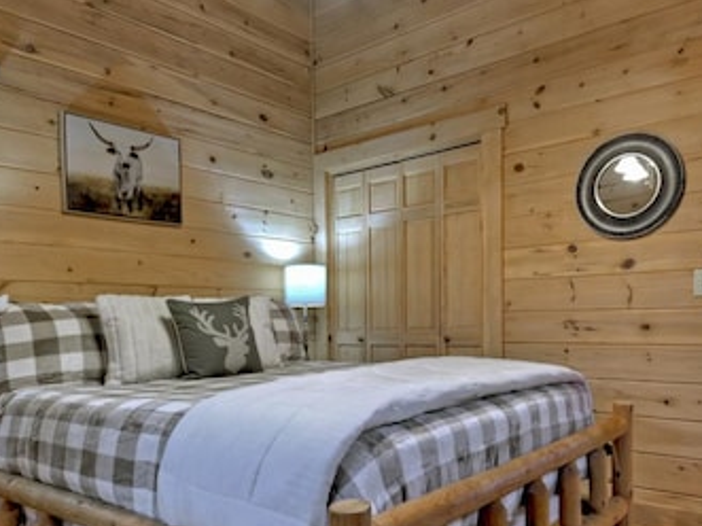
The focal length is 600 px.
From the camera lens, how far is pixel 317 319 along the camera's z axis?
13.4 ft

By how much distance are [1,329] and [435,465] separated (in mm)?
1843

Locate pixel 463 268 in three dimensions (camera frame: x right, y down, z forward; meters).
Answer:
(0.65, 0.04, 3.38)

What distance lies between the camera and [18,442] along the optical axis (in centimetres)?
202

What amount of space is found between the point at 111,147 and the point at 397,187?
5.24 ft

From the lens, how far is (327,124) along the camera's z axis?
163 inches

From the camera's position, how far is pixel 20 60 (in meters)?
2.92

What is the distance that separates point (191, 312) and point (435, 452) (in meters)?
1.60

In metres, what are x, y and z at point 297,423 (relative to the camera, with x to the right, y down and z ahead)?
(-0.11, 0.35, 1.26)

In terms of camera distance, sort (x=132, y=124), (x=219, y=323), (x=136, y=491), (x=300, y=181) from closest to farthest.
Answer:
(x=136, y=491) < (x=219, y=323) < (x=132, y=124) < (x=300, y=181)

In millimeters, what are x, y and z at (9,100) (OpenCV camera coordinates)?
(-1503, -697, 2872)

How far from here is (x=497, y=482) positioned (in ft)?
4.64

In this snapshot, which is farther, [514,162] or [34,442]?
[514,162]

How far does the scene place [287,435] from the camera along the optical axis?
1.24 meters

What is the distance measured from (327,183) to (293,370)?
169cm

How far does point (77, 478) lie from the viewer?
5.68ft

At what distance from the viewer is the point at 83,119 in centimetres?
310

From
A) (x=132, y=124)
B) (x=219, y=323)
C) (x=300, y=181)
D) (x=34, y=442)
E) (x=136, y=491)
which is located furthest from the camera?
(x=300, y=181)

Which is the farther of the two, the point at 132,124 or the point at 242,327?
the point at 132,124

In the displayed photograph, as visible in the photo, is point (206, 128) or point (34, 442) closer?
point (34, 442)

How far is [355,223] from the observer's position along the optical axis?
3.97 meters

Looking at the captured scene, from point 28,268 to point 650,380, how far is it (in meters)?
2.87

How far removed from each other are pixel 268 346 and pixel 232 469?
1.62 metres
